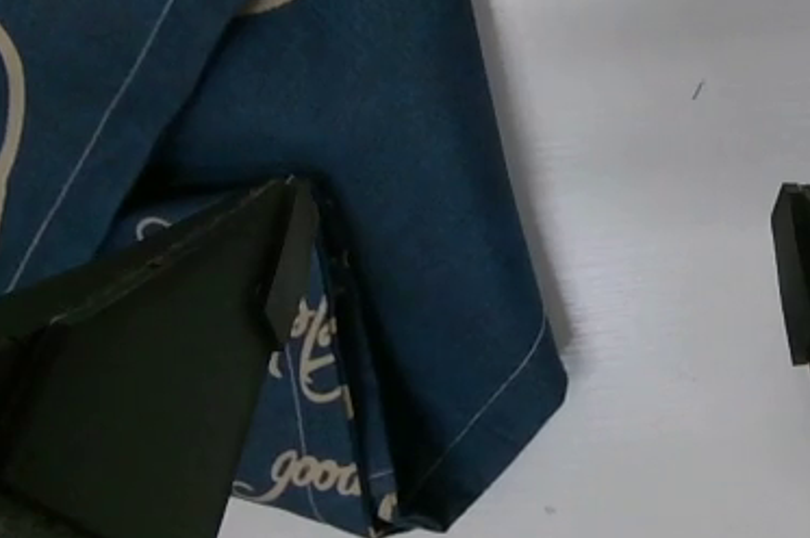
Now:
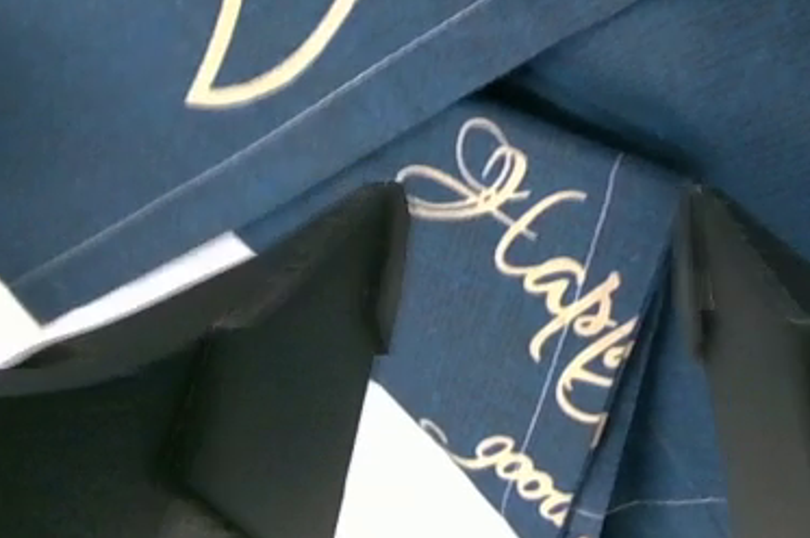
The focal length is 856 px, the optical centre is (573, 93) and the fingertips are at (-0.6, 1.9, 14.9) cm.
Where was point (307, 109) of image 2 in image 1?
[10, 282]
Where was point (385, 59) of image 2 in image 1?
[50, 212]
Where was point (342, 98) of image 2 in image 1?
[31, 259]
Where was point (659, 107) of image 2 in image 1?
[262, 140]
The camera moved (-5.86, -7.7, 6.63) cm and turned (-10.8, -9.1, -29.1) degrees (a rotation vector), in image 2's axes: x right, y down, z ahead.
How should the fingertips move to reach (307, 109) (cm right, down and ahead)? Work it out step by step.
Same point in image 1: (10, 282)
Lens distortion: small
Without the rotation = (10, 282) rotated by (10.8, 9.1, 29.1) degrees = (201, -125)
Parallax in y = -125 - 109 = -234 px
Pixels from centre = -125 - 93 = -218 px
Depth = (focal length * move down - pixels from centre * move ahead) / parallax = (856 * (-7.7) - (-218) * 6.63) / (-234) = (-6591.2 - (-1445.34)) / (-234) = -5145.86 / (-234) = 22.0 cm
Right of the camera = (x - centre x) * depth / focal length = (307 - 573) * 22.0 / 856 = -6.8 cm
Down from the camera = (y - centre y) * depth / focal length = (109 - 93) * 22.0 / 856 = 0.4 cm
Offset = (right, down, depth) - fingertips = (-6.8, 0.4, 22.0) - (-0.6, 1.9, 14.9) = (-6.2, -1.5, 7.1) cm
Would the fingertips close on that exact spot? no
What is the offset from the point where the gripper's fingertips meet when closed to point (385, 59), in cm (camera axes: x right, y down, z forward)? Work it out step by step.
Same point in image 1: (50, 212)
Lens distortion: small
Without the rotation = (50, 212) rotated by (10.8, 9.1, 29.1) degrees = (256, -167)
Parallax in y = -167 - 59 = -226 px
Pixels from centre = -167 - 93 = -260 px
Depth = (focal length * move down - pixels from centre * move ahead) / parallax = (856 * (-7.7) - (-260) * 6.63) / (-226) = (-6591.2 - (-1723.8)) / (-226) = -4867.4 / (-226) = 21.5 cm
Right of the camera = (x - centre x) * depth / focal length = (385 - 573) * 21.5 / 856 = -4.7 cm
Down from the camera = (y - centre y) * depth / focal length = (59 - 93) * 21.5 / 856 = -0.9 cm
Offset = (right, down, depth) - fingertips = (-4.7, -0.9, 21.5) - (-0.6, 1.9, 14.9) = (-4.1, -2.8, 6.6) cm
Would the fingertips close on that exact spot? no
